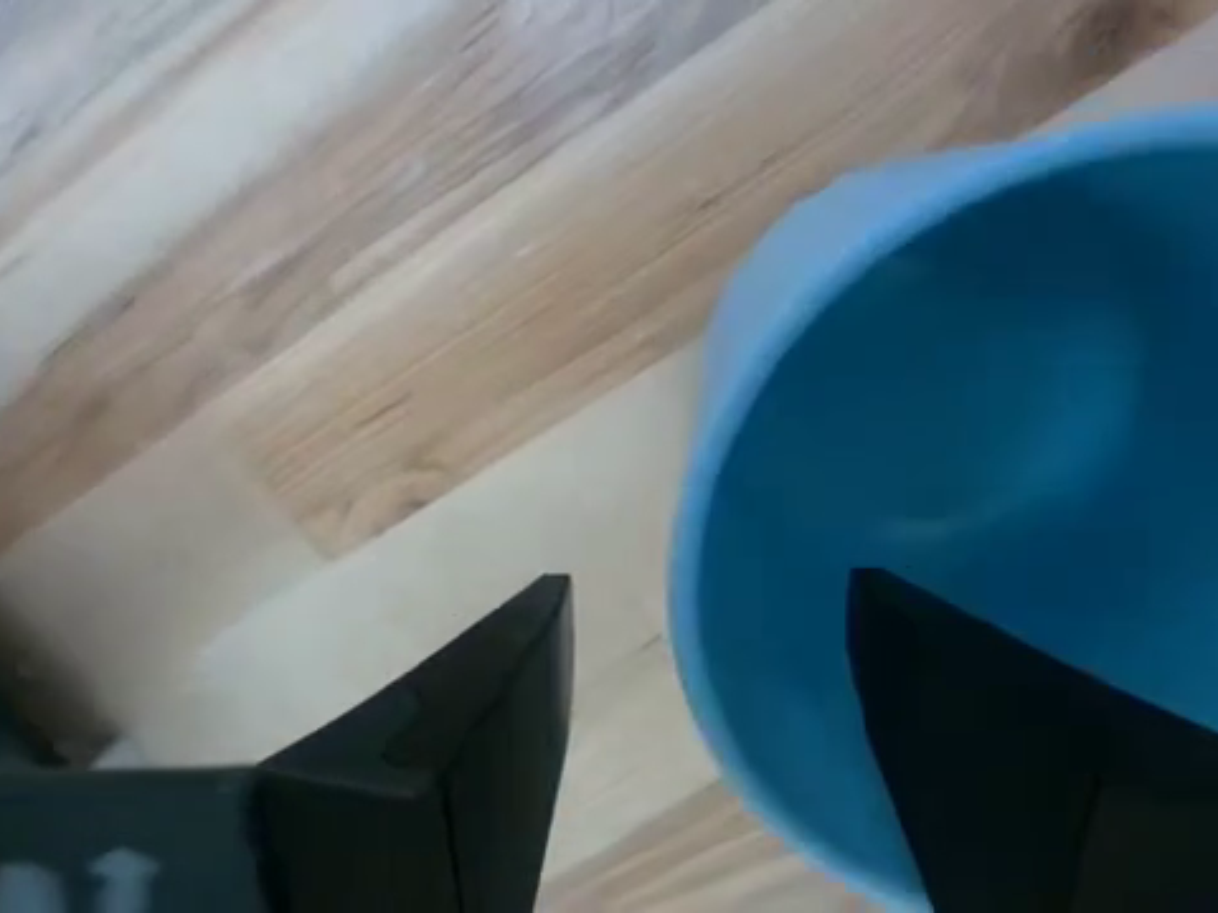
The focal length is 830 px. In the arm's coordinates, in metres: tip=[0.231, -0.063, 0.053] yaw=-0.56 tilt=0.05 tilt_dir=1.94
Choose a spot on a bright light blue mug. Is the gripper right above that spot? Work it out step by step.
Bright light blue mug: pixel (1069, 341)
Going straight down, the gripper lands at: (692, 456)
Gap right in the picture: about 0.071 m
Gap up in the picture: about 0.026 m
Picture right, in the arm's axes = (cos(yaw), sin(yaw)) = (cos(-0.56), sin(-0.56)) = (0.847, -0.531)
Picture up, in the arm's axes = (-sin(yaw), cos(yaw)) = (0.531, 0.847)
Move = gap right * picture right + gap up * picture up = 0.071 * (0.847, -0.531) + 0.026 * (0.531, 0.847) = (0.074, -0.016) m
Goal = tip + move = (0.231, -0.063) + (0.074, -0.016) = (0.305, -0.079) m
Length of the move = sqrt(0.074^2 + (-0.016)^2) = 0.076 m
Lined up (within 0.02 m)? 0.076 >= 0.02, so no
